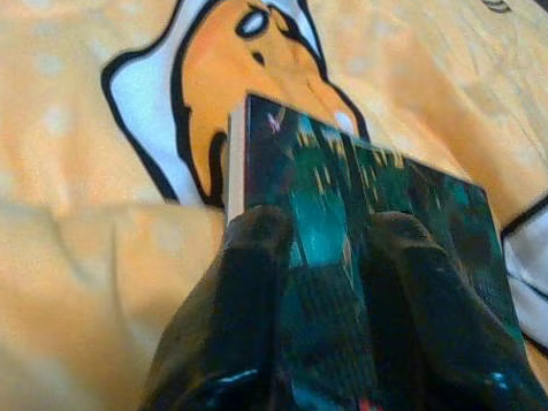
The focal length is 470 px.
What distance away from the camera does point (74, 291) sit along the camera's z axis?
0.12 metres

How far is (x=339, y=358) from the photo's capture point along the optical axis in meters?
0.14

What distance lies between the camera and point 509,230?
0.24m

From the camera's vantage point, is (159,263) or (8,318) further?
(159,263)

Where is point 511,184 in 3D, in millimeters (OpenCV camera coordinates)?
(130, -11, 249)

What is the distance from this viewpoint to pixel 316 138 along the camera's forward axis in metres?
0.18

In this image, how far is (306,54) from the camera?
0.25m

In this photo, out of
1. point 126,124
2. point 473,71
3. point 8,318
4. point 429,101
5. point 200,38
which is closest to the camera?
point 8,318

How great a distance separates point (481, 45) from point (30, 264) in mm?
392

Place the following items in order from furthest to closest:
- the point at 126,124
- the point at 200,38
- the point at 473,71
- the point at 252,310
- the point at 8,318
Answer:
the point at 473,71, the point at 200,38, the point at 126,124, the point at 8,318, the point at 252,310

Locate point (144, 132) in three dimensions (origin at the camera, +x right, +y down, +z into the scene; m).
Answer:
(-0.050, -0.028, 0.178)

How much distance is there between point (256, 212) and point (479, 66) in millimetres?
328

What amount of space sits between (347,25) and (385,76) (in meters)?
0.04

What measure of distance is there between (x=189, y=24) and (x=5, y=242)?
0.480 feet

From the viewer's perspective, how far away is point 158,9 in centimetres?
22.8

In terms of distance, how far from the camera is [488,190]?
250 mm

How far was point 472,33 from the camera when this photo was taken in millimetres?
394

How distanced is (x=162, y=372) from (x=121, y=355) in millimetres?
58

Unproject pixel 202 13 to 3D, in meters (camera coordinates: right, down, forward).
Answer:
(-0.037, -0.098, 0.233)

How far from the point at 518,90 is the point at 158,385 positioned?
40.8 cm

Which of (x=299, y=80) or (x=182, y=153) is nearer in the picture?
(x=182, y=153)

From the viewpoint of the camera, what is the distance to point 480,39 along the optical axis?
1.306 feet

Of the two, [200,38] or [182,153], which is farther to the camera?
[200,38]
